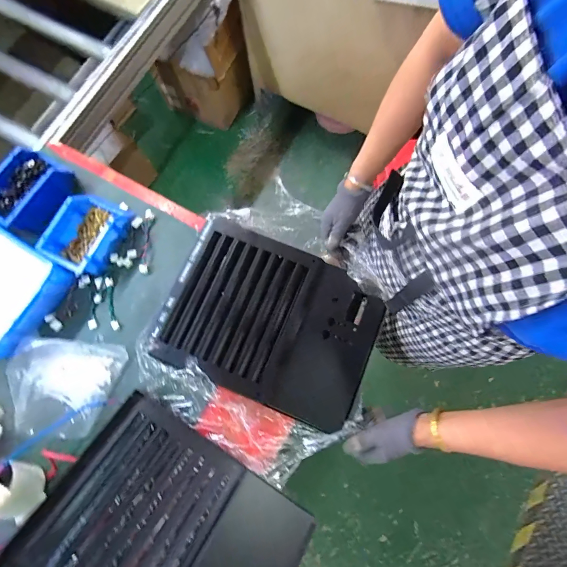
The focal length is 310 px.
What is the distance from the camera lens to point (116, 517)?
505 mm

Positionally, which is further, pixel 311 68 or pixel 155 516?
pixel 311 68

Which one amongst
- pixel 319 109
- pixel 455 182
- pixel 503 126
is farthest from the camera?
pixel 319 109

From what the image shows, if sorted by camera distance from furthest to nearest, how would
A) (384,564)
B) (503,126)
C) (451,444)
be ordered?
(384,564), (451,444), (503,126)

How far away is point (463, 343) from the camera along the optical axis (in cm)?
44.9

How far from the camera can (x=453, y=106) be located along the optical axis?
10.02 inches

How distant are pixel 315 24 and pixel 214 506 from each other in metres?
1.424

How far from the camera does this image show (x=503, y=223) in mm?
231

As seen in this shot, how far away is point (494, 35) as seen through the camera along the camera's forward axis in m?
0.219

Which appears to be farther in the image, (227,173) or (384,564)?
(227,173)

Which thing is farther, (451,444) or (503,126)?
(451,444)

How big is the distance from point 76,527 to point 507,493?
1.453 meters

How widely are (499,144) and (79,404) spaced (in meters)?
0.722

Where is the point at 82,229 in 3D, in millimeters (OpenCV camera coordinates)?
(-403, -108, 630)

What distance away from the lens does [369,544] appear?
1174 millimetres

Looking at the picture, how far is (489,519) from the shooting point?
1194 millimetres

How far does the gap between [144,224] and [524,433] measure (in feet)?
2.310

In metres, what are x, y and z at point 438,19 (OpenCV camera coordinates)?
(0.188, -0.320, 0.380)

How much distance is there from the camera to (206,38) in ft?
4.153

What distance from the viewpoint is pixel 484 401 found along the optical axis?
1265 millimetres

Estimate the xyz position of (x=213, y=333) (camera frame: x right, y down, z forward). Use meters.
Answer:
(-0.128, 0.092, 0.574)

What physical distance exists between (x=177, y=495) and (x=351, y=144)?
5.247 feet

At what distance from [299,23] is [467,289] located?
3.964 feet
